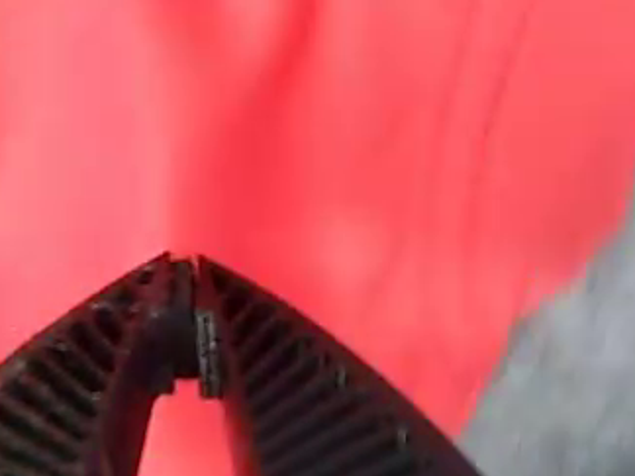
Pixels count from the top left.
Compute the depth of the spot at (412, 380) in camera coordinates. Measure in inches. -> 7.3
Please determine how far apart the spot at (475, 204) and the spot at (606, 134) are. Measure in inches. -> 1.0
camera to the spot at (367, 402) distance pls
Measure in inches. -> 4.1
